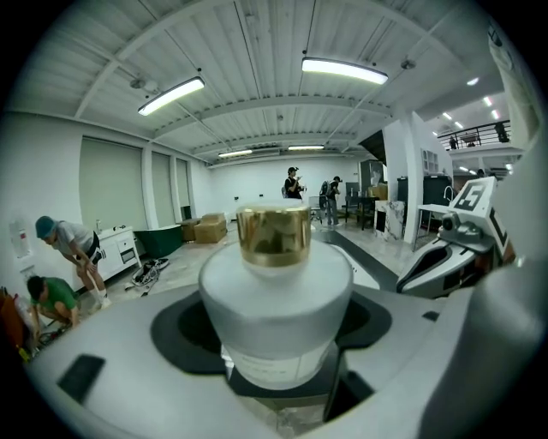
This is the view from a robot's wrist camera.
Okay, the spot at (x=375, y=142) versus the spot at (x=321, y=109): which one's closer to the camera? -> the spot at (x=321, y=109)
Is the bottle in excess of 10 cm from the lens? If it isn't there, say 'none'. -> nope
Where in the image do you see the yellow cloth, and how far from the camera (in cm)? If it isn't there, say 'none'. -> none
